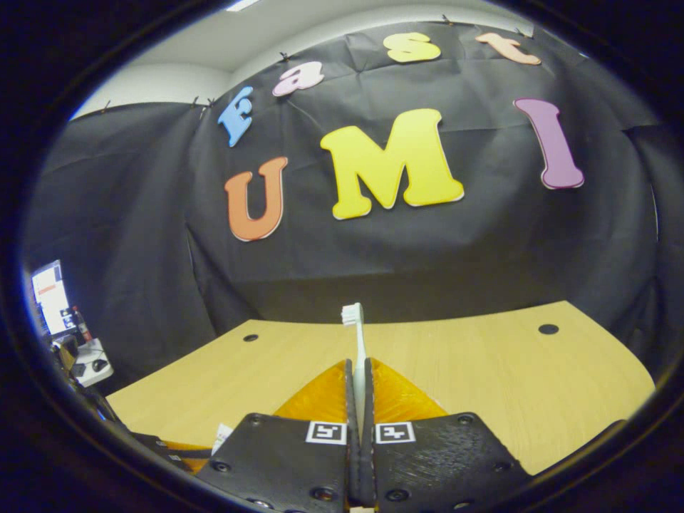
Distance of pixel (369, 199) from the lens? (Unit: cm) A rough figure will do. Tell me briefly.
62 centimetres, roughly.
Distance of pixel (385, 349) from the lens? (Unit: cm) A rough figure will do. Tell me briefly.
49 centimetres, roughly.
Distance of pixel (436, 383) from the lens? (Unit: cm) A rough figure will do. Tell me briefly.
32 centimetres, roughly.
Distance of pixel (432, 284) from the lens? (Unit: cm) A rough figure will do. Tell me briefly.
55 centimetres, roughly.
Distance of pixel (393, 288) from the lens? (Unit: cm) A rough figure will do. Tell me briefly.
59 centimetres, roughly.
